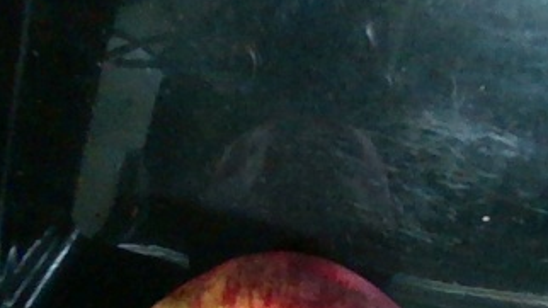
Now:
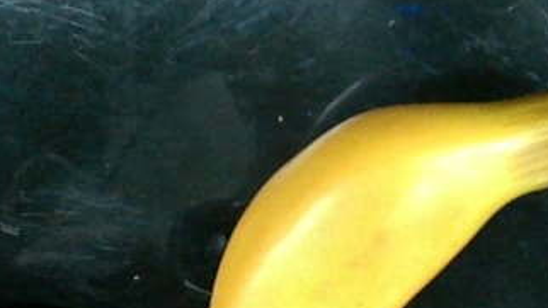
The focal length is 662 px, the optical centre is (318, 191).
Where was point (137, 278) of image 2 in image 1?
[486, 219]
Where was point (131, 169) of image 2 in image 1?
[511, 93]
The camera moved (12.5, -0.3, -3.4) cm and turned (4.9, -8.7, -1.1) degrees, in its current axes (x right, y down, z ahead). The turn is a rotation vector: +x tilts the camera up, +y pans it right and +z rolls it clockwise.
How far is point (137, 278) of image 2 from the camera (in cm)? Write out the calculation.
In image 1: (486, 219)
Lens distortion: small
Without the rotation = (486, 219) rotated by (-4.9, 8.7, 1.1) degrees = (599, 284)
Shift in x = 599 - 137 = 462 px
Pixels from centre = 599 - 318 = 281 px
Depth = (focal length · move right - pixels from centre · move ahead) / shift = (662 · 12.5 - 281 · (-3.4)) / 462 = (8275 - (-955.4)) / 462 = 9230.4 / 462 = 20.0 cm
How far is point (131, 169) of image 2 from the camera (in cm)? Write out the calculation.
In image 1: (511, 93)
Lens distortion: small
Without the rotation = (511, 93) rotated by (-4.9, 8.7, 1.1) degrees = (625, 151)
Shift in x = 625 - 131 = 494 px
Pixels from centre = 625 - 318 = 307 px
Depth = (focal length · move right - pixels from centre · move ahead) / shift = (662 · 12.5 - 307 · (-3.4)) / 494 = (8275 - (-1043.8)) / 494 = 9318.8 / 494 = 18.9 cm
